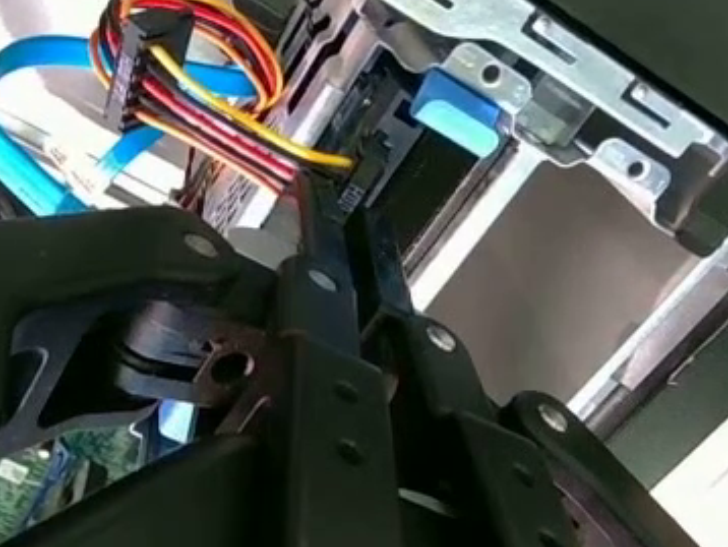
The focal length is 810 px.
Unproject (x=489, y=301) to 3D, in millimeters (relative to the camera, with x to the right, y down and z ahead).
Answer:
(41, 9, 272)

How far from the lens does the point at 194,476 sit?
0.08 metres

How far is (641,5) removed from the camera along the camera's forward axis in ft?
0.43

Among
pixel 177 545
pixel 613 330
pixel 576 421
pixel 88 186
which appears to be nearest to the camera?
pixel 177 545

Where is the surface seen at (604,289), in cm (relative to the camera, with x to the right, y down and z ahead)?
(6.2, 0.4, 21.8)

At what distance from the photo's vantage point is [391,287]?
0.14 meters

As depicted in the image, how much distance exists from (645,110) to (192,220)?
0.08 meters

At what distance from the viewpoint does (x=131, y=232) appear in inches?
4.14

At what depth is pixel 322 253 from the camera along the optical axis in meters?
0.13

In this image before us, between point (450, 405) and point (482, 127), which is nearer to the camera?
point (450, 405)

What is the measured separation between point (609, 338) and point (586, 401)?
35 millimetres

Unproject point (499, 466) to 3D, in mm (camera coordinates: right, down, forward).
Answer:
(16, 23, 97)

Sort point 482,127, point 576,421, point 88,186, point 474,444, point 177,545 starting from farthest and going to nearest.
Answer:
point 88,186 → point 482,127 → point 576,421 → point 474,444 → point 177,545

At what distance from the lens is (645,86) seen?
143mm

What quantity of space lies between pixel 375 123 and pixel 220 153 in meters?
0.03

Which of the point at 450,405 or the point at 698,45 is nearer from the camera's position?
the point at 450,405

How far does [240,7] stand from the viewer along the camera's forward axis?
130mm

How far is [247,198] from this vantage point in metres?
0.19

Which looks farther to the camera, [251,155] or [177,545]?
[251,155]

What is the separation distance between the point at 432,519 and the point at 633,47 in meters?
0.08

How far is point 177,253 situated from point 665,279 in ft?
0.42

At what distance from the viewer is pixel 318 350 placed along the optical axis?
3.94 inches

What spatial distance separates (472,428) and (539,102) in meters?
0.08
